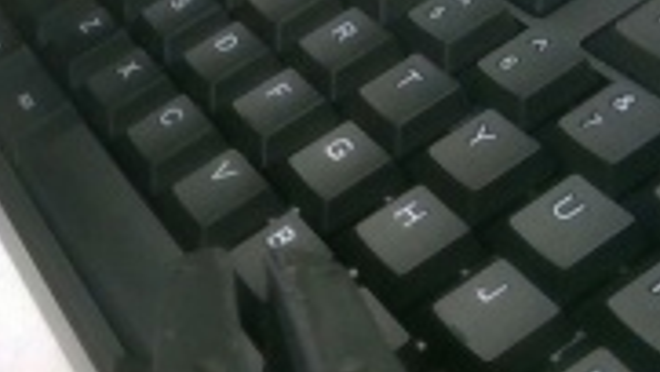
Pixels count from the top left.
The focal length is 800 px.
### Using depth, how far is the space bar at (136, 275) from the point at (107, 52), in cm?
5.9

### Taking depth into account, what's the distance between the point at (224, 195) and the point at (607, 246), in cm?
6.1

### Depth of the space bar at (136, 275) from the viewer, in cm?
13.4

